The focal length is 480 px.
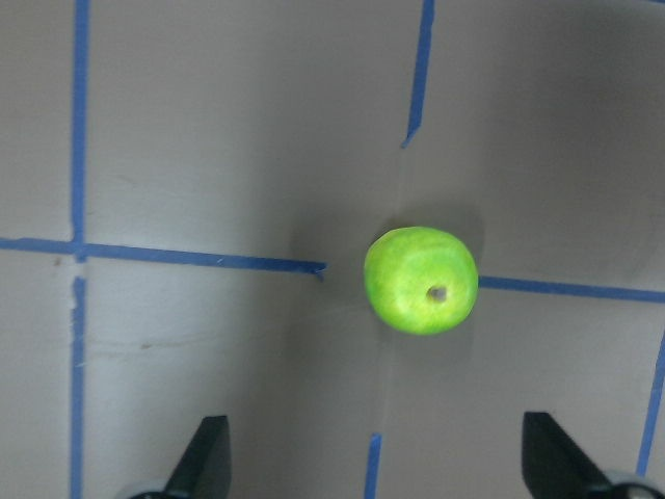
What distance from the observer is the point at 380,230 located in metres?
0.377

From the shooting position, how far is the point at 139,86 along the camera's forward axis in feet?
1.132

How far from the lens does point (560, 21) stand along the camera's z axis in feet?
1.195

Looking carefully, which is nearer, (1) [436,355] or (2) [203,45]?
(2) [203,45]

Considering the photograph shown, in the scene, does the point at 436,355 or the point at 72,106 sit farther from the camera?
the point at 436,355

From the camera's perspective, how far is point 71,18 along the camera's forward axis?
0.334 meters

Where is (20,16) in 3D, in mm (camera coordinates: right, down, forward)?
(-218, -163, 331)

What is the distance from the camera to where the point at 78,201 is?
1.158ft

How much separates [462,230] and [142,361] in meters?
0.271

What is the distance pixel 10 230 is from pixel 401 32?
1.055 feet

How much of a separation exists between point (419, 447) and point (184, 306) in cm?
22.6

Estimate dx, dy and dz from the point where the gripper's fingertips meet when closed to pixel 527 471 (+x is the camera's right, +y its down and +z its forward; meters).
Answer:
(0.044, 0.007, -0.018)

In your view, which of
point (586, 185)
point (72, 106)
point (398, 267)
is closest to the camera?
point (398, 267)

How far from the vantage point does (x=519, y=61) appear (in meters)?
0.366

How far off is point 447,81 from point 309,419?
0.942 feet

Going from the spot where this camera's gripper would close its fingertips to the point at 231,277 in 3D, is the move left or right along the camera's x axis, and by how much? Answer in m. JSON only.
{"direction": "left", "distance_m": 0.093}

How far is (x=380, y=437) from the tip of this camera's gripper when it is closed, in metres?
0.261

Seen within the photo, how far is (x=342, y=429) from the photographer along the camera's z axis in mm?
397

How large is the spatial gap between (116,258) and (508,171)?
308 millimetres

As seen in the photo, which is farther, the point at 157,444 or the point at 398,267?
the point at 157,444

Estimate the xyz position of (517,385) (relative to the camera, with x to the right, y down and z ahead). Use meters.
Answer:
(0.154, 0.113, 0.406)

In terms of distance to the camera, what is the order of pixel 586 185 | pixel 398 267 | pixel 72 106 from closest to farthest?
1. pixel 398 267
2. pixel 72 106
3. pixel 586 185

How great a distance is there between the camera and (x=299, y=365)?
38.6cm

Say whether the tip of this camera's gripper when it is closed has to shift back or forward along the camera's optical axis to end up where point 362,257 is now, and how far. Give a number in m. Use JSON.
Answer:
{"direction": "forward", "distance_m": 0.218}

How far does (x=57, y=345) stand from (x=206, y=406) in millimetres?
122

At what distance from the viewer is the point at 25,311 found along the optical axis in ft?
1.186

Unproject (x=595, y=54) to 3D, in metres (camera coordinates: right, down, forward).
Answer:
(0.201, -0.152, 0.370)
